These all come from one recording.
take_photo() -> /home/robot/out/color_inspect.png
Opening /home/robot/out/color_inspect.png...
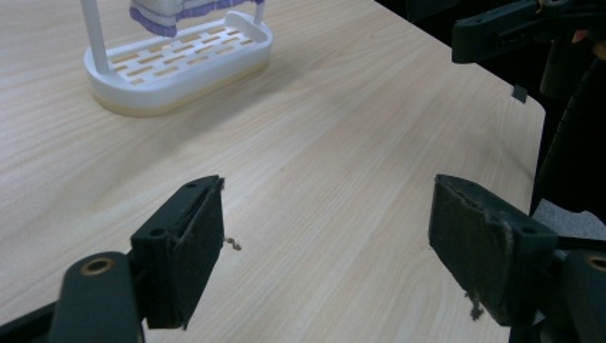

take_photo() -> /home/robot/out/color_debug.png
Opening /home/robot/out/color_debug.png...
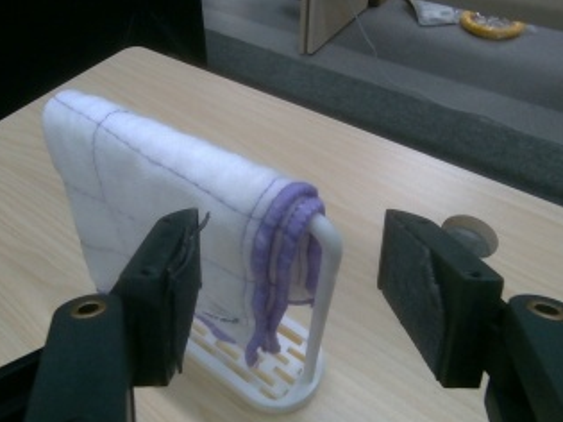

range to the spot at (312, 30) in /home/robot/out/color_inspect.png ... 38.5 centimetres
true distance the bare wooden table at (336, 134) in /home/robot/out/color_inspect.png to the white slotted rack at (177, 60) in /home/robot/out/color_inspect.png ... 14.6 centimetres
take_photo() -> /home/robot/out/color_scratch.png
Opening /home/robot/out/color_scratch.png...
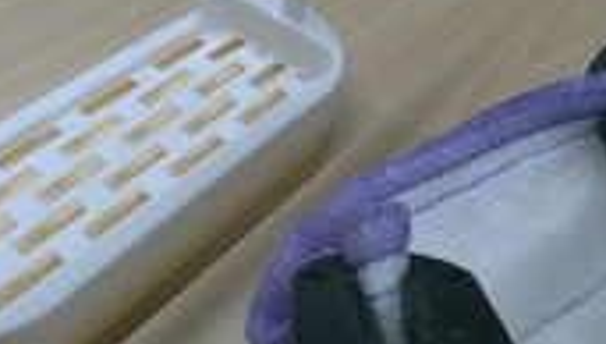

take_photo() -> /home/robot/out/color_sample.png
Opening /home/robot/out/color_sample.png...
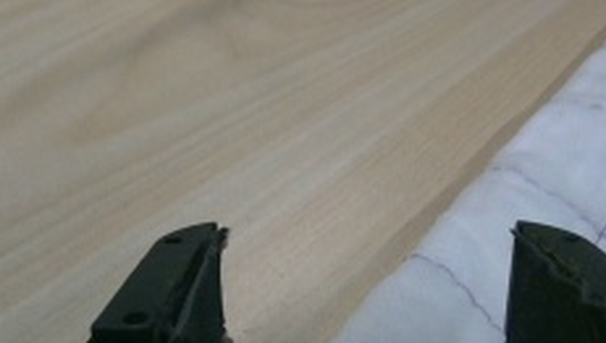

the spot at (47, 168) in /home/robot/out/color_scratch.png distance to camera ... 21.8 centimetres
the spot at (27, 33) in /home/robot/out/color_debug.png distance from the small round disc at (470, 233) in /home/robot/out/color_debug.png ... 124.6 centimetres
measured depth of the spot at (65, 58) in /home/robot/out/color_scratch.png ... 27.1 centimetres
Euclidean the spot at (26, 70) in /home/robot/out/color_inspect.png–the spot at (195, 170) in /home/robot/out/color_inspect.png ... 14.2 centimetres
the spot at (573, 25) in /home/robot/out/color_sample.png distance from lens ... 23.6 centimetres
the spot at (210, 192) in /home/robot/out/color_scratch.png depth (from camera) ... 20.9 centimetres
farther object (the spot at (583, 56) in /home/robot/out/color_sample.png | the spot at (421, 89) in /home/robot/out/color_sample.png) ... the spot at (583, 56) in /home/robot/out/color_sample.png
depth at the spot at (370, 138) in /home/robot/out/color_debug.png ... 45.5 centimetres
